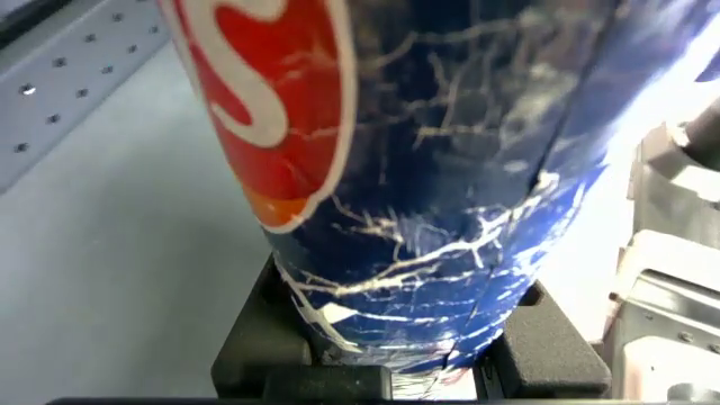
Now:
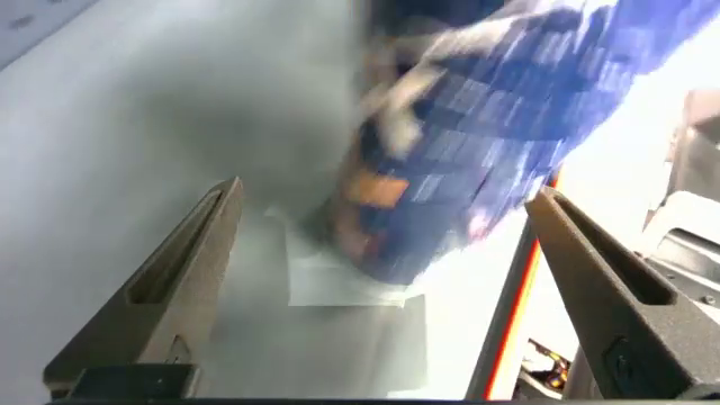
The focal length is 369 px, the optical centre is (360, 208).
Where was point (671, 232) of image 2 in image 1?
[643, 273]
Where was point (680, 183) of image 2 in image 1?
[644, 221]
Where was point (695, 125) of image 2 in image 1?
[649, 162]
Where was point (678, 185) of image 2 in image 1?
[643, 222]
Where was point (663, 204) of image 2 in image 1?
[631, 243]
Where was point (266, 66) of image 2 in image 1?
[226, 193]
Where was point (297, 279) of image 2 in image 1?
out of view
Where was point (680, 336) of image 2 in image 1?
on the gripper
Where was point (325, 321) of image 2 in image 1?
out of view
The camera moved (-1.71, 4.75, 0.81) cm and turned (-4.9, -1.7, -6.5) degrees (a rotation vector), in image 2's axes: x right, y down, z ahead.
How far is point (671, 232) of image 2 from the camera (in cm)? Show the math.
Same point in image 1: (643, 273)
Lens distortion: small
Corrected for the turn = (643, 273) rotated by (4.9, 1.7, 6.5) degrees = (649, 274)
Shift in y = 274 − 232 = 42 px
Pixels from centre = 274 − 208 = 66 px
Depth = (focal length × move down − pixels from centre × move ahead) / shift = (369 × 4.75 − 66 × 0.81) / 42 = (1752.75 − 53.46) / 42 = 1699.29 / 42 = 40.5 cm
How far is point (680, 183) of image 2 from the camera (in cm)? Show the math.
Same point in image 1: (644, 221)
Lens distortion: small
Corrected for the turn = (644, 221) rotated by (4.9, 1.7, 6.5) degrees = (659, 223)
Shift in y = 223 − 183 = 40 px
Pixels from centre = 223 − 208 = 15 px
Depth = (focal length × move down − pixels from centre × move ahead) / shift = (369 × 4.75 − 15 × 0.81) / 40 = (1752.75 − 12.15) / 40 = 1740.6 / 40 = 43.5 cm
